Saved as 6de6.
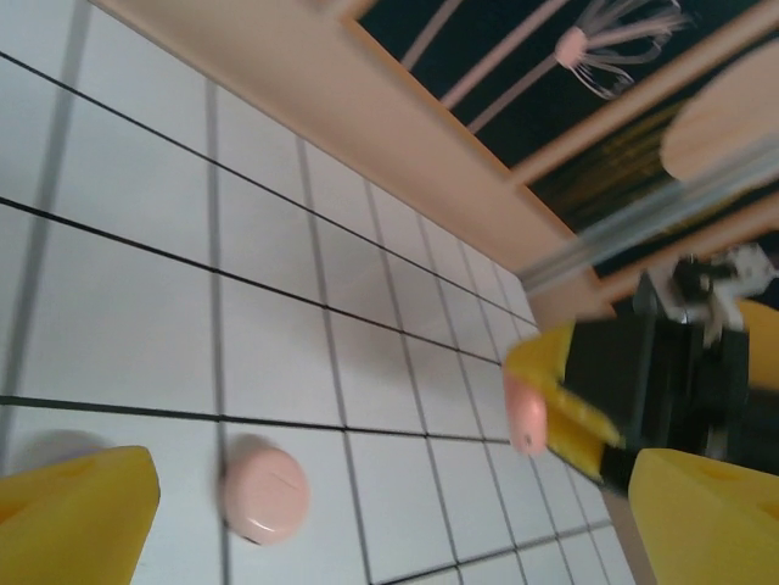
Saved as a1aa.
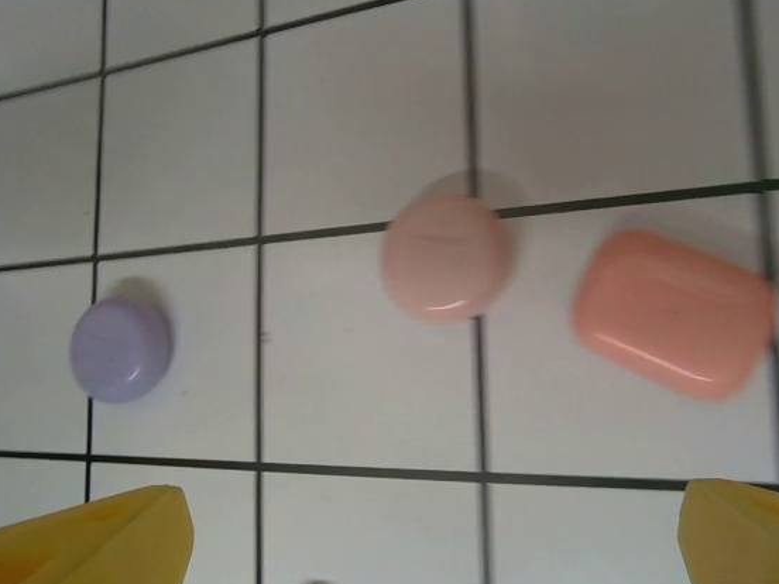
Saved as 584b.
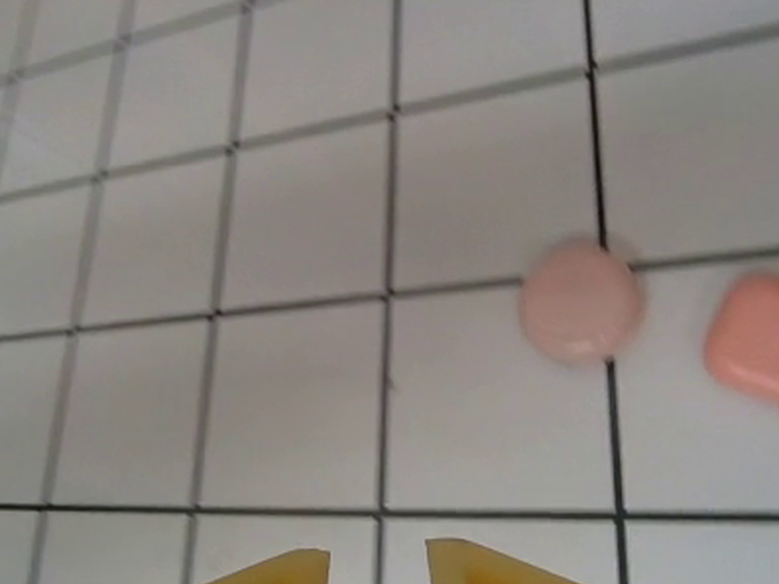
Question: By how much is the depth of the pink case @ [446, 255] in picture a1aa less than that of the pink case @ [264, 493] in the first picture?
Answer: 4.6 centimeters

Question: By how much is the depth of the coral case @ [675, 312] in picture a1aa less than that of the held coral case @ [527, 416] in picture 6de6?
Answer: 6.7 centimeters

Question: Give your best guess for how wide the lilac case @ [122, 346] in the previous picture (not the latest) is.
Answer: 4.7 centimeters

